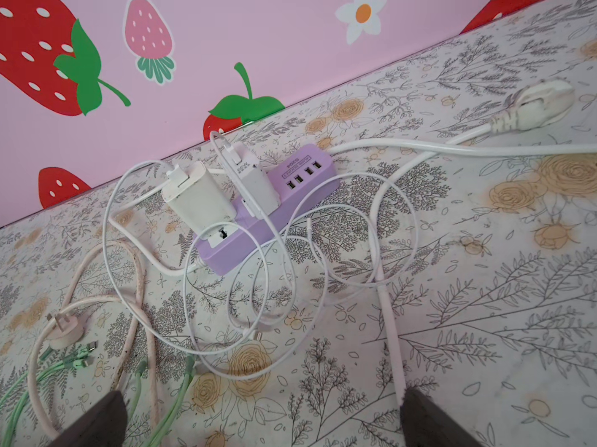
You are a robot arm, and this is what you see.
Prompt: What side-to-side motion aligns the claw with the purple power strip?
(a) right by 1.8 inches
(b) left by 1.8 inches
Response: a

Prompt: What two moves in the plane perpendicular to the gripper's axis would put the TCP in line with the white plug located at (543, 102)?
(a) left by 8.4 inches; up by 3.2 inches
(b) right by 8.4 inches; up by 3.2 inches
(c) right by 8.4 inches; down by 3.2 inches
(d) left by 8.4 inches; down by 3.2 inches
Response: b

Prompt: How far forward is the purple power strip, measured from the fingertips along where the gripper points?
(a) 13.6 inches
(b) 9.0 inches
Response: b

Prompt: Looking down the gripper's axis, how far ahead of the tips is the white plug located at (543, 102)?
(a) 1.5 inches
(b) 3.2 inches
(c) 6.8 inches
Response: c

